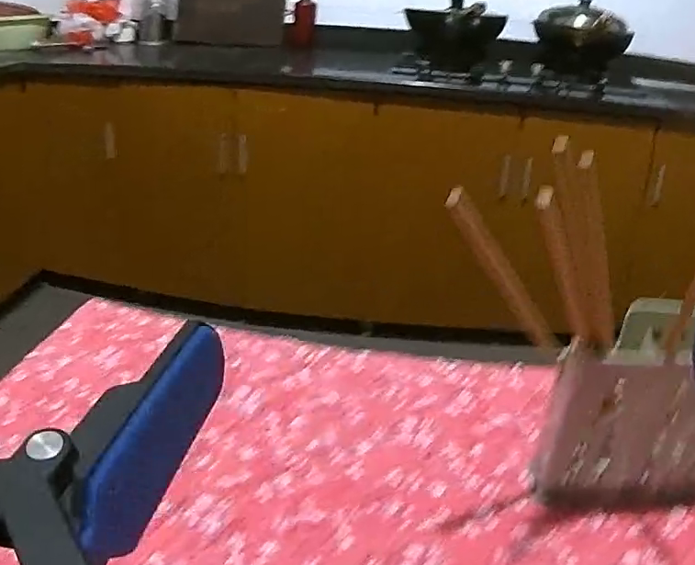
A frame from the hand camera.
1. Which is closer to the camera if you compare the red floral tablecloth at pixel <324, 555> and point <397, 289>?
the red floral tablecloth at pixel <324, 555>
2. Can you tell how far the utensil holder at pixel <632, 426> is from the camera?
around 1.1 ft
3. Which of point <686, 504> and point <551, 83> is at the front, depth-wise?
point <686, 504>
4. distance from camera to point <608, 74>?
around 5.4 ft
